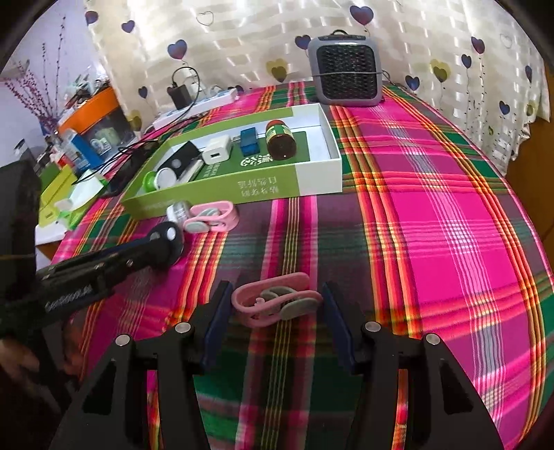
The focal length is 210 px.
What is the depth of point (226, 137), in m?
0.256
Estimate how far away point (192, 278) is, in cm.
15.7
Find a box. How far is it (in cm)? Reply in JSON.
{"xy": [262, 178], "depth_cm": 17.1}
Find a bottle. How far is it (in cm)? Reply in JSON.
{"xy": [281, 144], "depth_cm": 21.1}
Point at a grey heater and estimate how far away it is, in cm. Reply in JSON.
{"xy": [345, 63], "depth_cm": 24.1}
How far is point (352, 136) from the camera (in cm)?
23.5
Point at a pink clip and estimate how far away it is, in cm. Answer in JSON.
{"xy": [256, 313], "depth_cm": 10.6}
